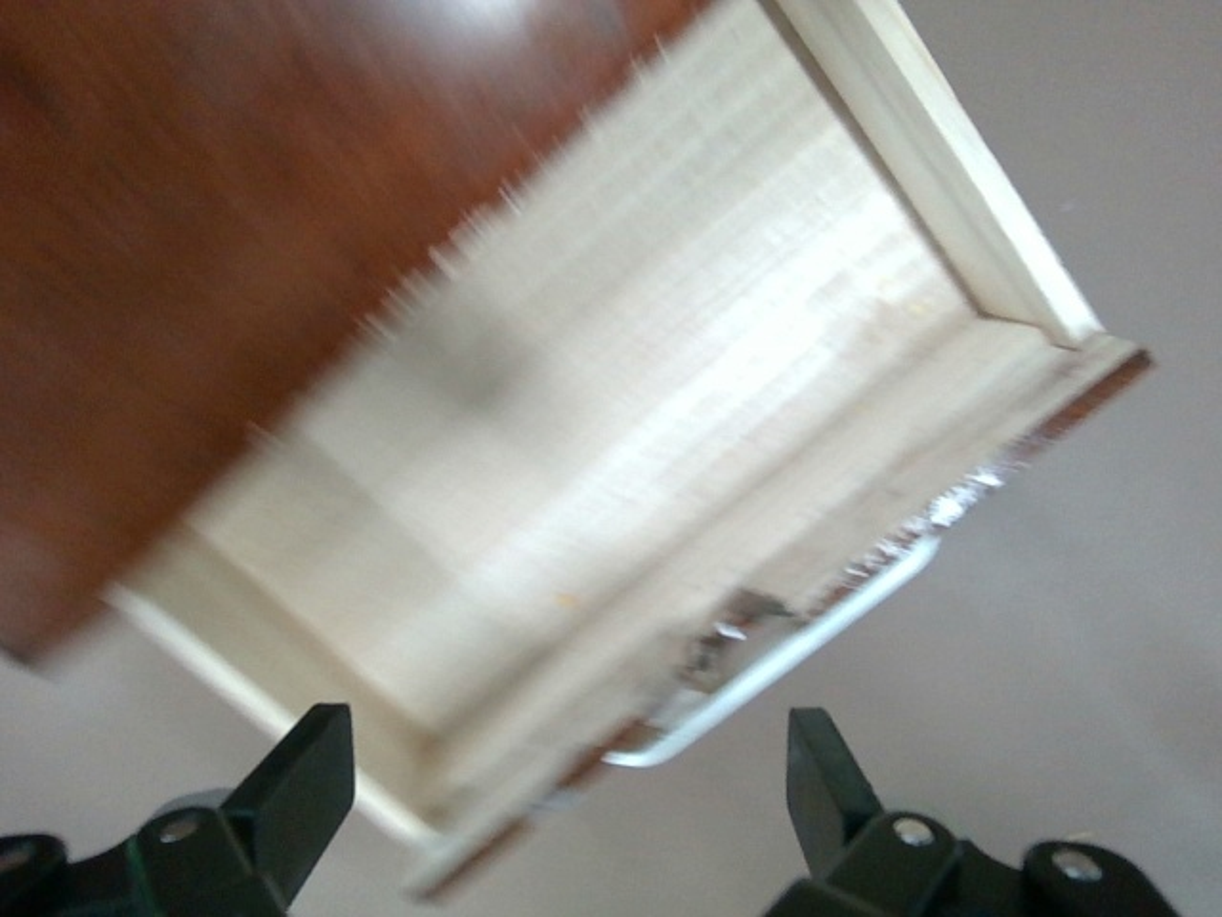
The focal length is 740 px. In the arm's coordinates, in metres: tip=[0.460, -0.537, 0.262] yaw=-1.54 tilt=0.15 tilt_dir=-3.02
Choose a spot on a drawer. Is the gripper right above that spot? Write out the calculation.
Drawer: at (631, 440)
Spot straight below the gripper: (588, 517)
Offset right in the picture ≈ 0.019 m
Offset up in the picture ≈ 0.034 m
Picture right, in the arm's axes = (cos(yaw), sin(yaw)) = (cos(-1.54), sin(-1.54)) = (0.031, -1.000)
Picture up, in the arm's axes = (-sin(yaw), cos(yaw)) = (1.000, 0.031)
Move = offset right × picture right + offset up × picture up = 0.019 × (0.031, -1.000) + 0.034 × (1.000, 0.031) = (0.035, -0.018) m
Goal = tip + move = (0.460, -0.537) + (0.035, -0.018) = (0.495, -0.555) m
Distance to move = √(0.035² + (-0.018)²) = 0.039 m
Lined up (within 0.02 m)? 0.039 ≥ 0.02, so no
